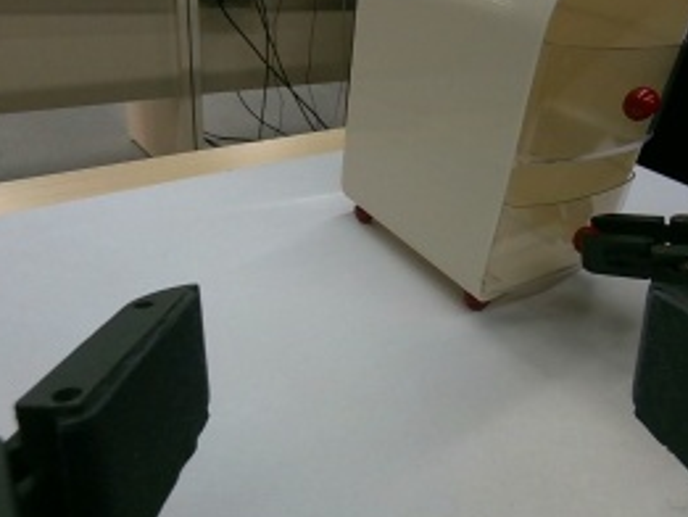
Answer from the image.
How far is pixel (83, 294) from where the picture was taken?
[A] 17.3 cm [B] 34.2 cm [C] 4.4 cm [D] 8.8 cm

[B] 34.2 cm

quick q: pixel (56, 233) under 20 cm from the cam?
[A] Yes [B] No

[B] No

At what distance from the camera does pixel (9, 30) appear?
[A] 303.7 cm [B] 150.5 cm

[B] 150.5 cm

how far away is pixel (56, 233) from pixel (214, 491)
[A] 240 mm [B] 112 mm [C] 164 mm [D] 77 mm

[A] 240 mm

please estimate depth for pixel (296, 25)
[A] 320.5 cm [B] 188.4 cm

[B] 188.4 cm

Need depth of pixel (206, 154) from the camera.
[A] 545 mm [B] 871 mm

[A] 545 mm

